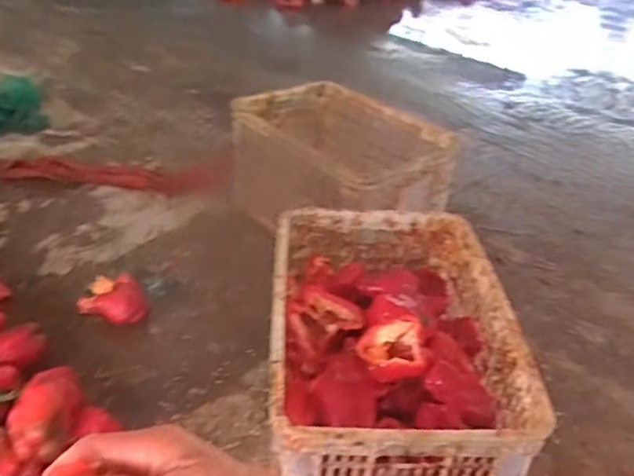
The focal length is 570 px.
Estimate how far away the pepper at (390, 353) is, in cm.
84.7
